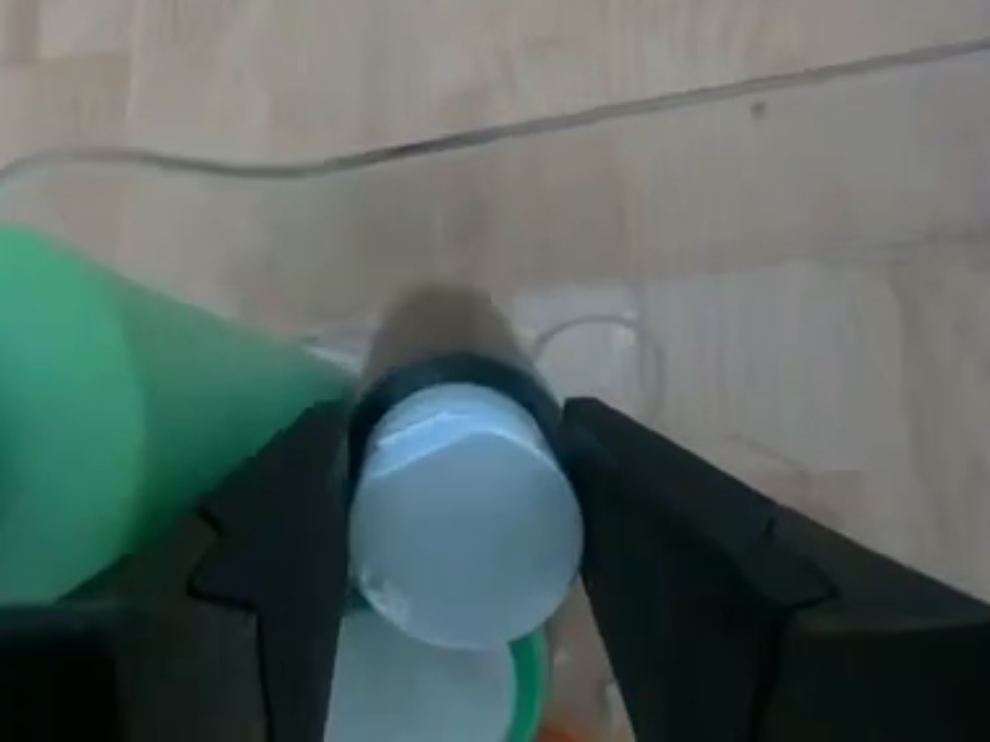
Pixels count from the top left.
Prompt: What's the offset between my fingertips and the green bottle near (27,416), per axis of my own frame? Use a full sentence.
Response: Relative to the gripper's fingertips, the green bottle near (27,416) is positioned 3.9 centimetres left, 2.0 centimetres up and 3.4 centimetres back.

